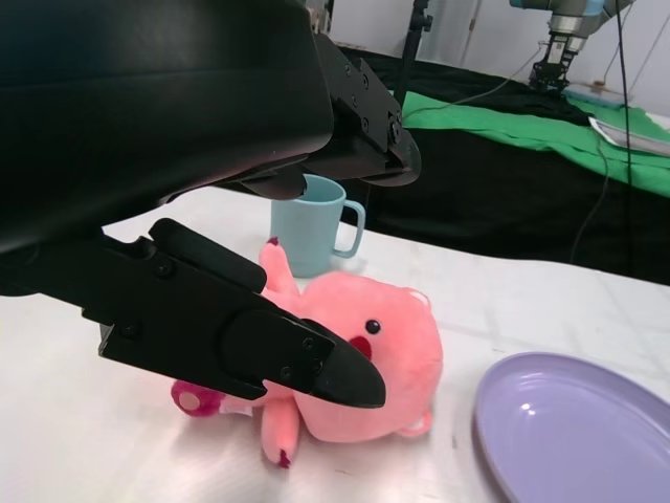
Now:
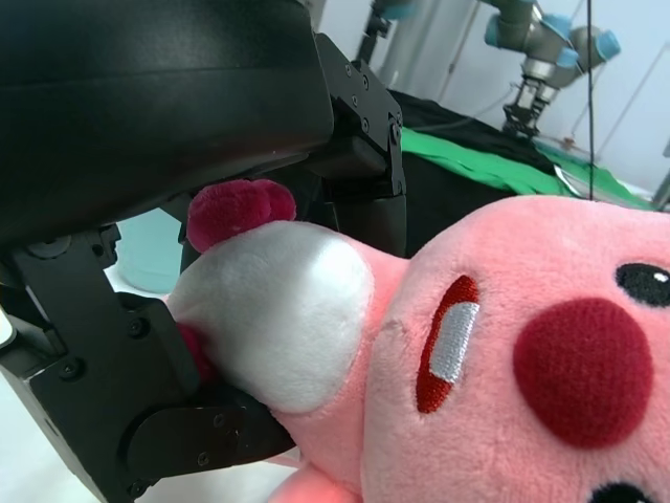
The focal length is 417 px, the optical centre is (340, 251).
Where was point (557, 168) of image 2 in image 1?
[591, 118]
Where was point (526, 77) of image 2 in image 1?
[553, 33]
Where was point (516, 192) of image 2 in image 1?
[558, 152]
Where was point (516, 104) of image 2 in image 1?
[546, 61]
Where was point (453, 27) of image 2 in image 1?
out of view
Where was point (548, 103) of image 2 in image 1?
[576, 53]
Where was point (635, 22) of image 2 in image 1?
out of view
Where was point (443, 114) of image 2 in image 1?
[479, 82]
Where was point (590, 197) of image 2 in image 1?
[626, 145]
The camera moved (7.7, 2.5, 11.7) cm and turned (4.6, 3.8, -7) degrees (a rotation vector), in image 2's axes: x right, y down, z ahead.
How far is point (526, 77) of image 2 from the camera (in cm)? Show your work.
Match in image 1: (553, 33)
Lens distortion: small
Corrected for the turn = (553, 33) rotated by (-4.6, -3.8, 7) degrees = (534, 104)
Shift in y = 104 − 77 = 27 px
Pixels from centre = 104 − 251 = -147 px
Depth = (focal length × move down − pixels from centre × move ahead) / shift = (417 × 2.5 − (-147) × 11.7) / 27 = (1042.5 − (-1719.9)) / 27 = 2762.4 / 27 = 102.3 cm
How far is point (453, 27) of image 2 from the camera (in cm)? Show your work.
Match in image 1: out of view, so can't triangulate
Estimated depth ≈ 172.6 cm
